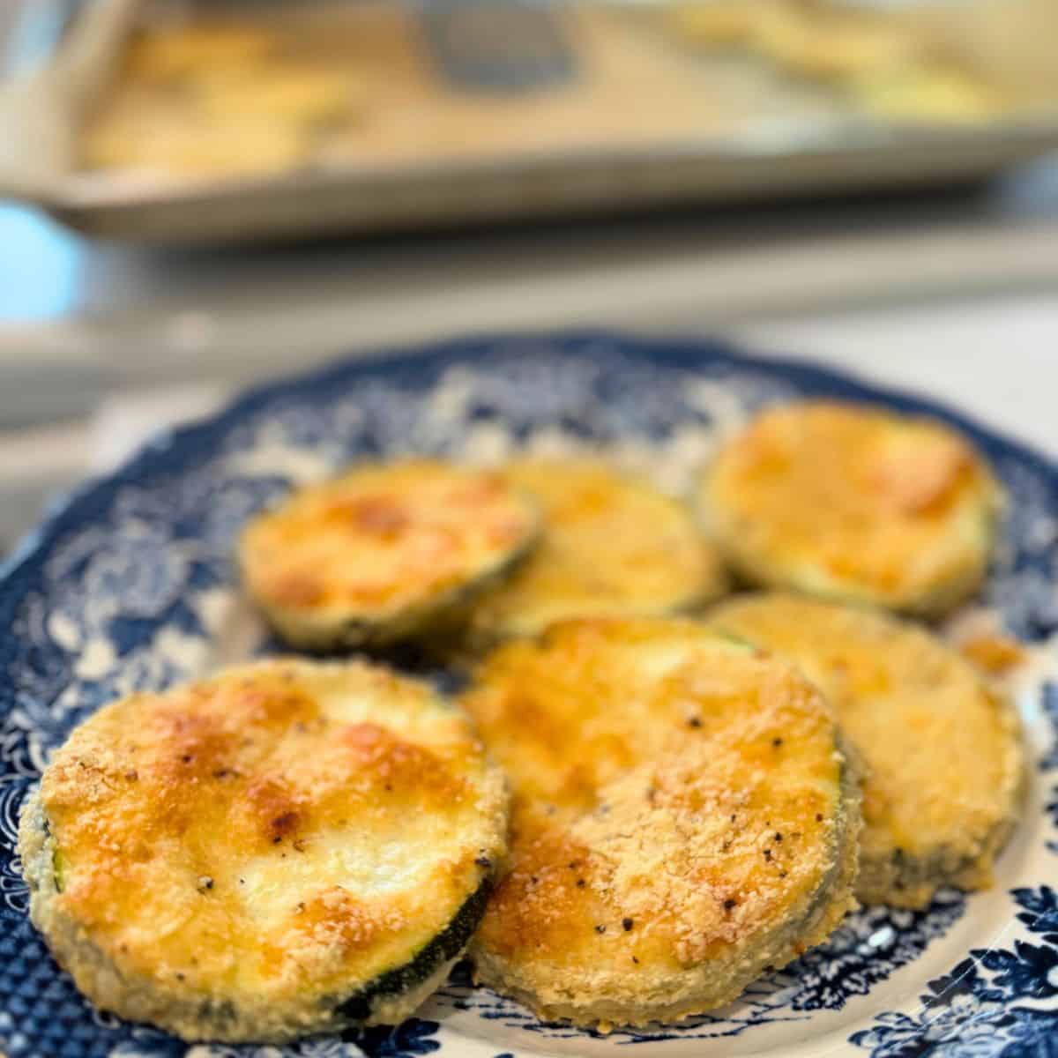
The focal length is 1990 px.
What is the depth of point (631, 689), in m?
0.274
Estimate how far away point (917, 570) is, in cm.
30.9
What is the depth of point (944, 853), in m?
0.266
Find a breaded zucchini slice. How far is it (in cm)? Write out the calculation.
Pixel: (264, 851)
Endpoints: (32, 884), (506, 813)
Size in pixels = sqrt((506 - 32)^2 + (884 - 813)^2) = 479 px
Physical size ≈ 5.9 cm
Distance = focal length * physical size / size in pixels = 1990 * 5.9 / 479 = 24.5 cm
